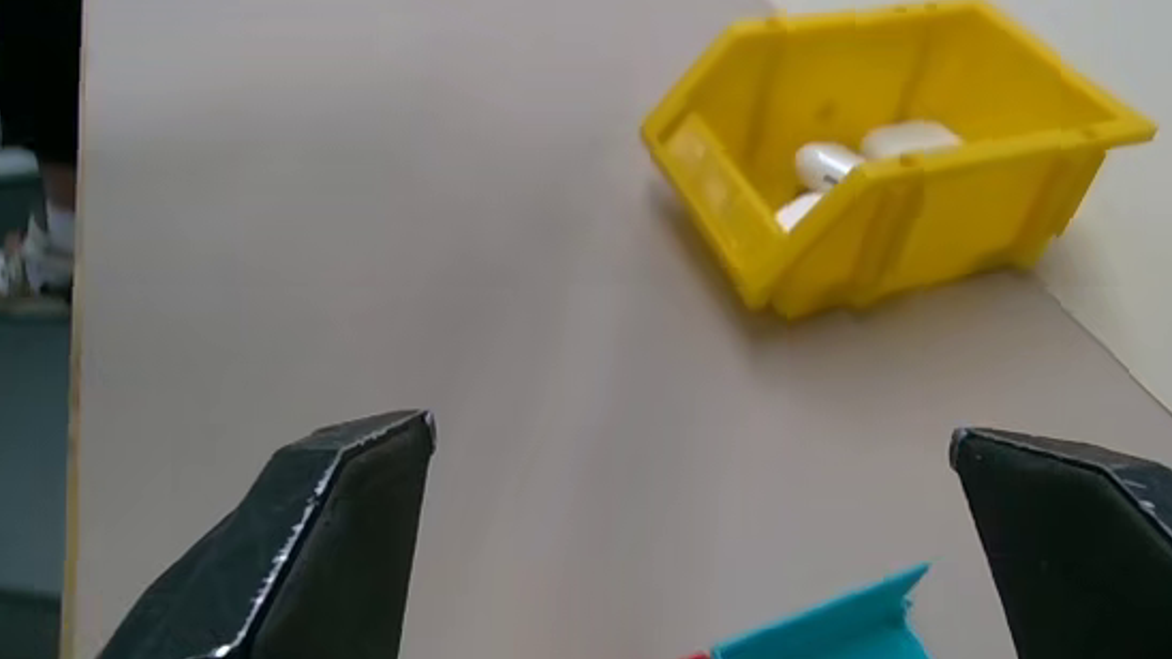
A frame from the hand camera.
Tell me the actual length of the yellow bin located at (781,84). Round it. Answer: About 19 cm, I think.
